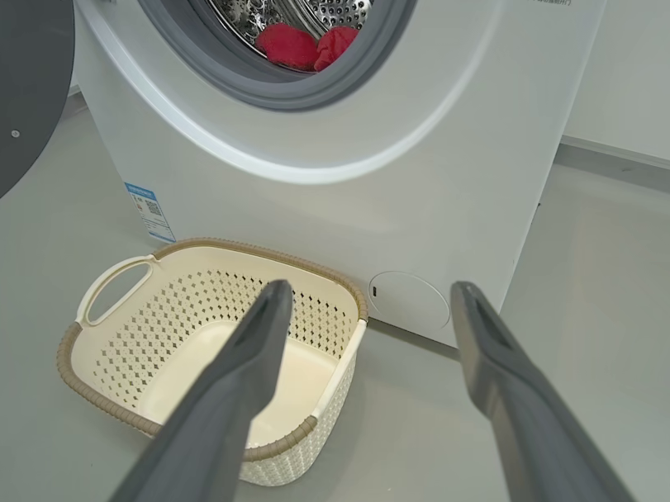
### I need to know which is nearer the camera, pixel (149, 92) or pixel (316, 494).
Options: pixel (149, 92) | pixel (316, 494)
pixel (316, 494)

### I need to know which is nearer the camera, pixel (561, 342) or pixel (371, 87).
Options: pixel (561, 342) | pixel (371, 87)
pixel (371, 87)

### Pixel (60, 460) — depth?
Options: 44.5 centimetres | 15.5 centimetres | 26.3 centimetres
44.5 centimetres

### Could you estimate how far pixel (173, 2) is from the camera?
Options: 42.5 centimetres | 74.6 centimetres
42.5 centimetres

### Measure the straight-line distance from pixel (316, 494) to pixel (149, 92).
Options: 12.6 centimetres | 24.7 centimetres | 93.7 centimetres | 48.1 centimetres
48.1 centimetres

### Depth estimate for pixel (206, 121), please.
Options: 47.9 centimetres | 98.2 centimetres
47.9 centimetres

